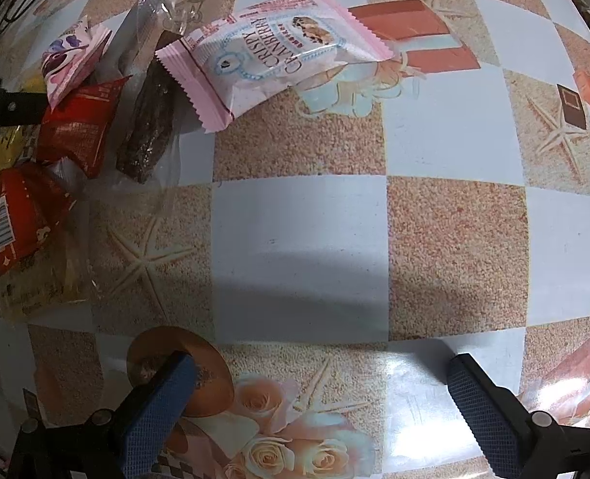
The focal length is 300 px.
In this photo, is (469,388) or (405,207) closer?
(469,388)

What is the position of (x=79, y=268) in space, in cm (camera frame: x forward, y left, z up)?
(13.2, 11.9, -1.3)

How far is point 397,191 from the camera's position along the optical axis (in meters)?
0.119

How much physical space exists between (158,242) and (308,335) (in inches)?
3.14

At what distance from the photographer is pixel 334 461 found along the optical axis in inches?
4.52

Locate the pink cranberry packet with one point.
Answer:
[274, 53]

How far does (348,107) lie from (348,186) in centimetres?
3.7

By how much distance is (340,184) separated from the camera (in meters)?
0.122

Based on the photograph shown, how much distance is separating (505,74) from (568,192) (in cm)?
7.3

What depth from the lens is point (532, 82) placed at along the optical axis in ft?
0.369

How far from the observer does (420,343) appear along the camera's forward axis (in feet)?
0.377

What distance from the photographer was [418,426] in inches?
4.41

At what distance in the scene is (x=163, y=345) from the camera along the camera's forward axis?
4.97 inches

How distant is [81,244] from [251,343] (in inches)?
4.23

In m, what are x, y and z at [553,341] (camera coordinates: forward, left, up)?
(0.106, -0.134, -0.050)

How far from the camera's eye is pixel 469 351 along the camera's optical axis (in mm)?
112

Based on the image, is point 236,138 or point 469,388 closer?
point 469,388

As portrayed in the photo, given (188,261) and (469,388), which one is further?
(188,261)
